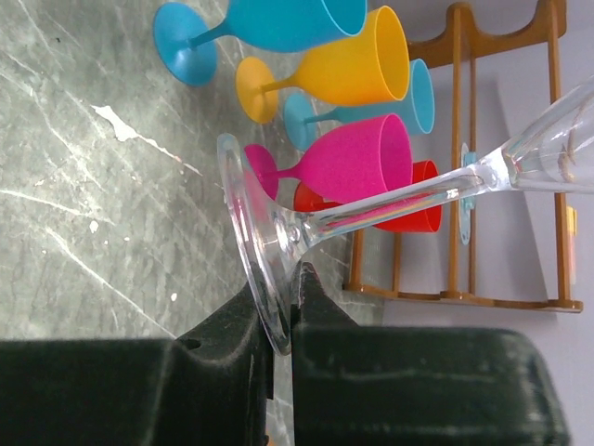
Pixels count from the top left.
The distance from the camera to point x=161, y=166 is 35.2 cm.
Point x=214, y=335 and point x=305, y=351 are 5.3 cm apart.
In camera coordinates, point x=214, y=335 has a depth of 8.3 cm.
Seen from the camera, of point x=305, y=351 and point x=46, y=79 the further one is point x=46, y=79.
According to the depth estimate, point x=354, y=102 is 39.1 cm from the camera.
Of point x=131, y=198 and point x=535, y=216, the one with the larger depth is point x=535, y=216.
